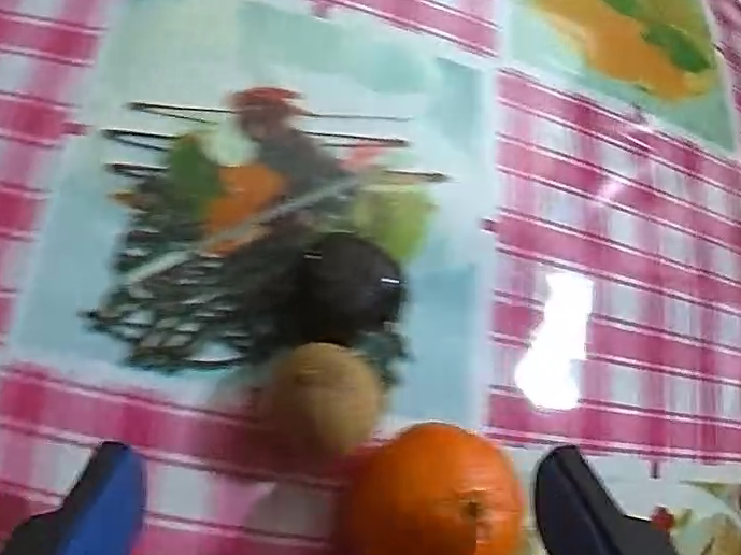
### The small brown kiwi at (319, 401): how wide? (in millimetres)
roughly 26 mm

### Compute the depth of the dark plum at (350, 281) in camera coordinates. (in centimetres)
Roughly 15.1 cm from the viewpoint.

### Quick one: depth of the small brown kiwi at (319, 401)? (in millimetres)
That's 138 mm.

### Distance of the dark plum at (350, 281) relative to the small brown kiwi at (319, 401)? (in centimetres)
Estimated: 2.9 cm.

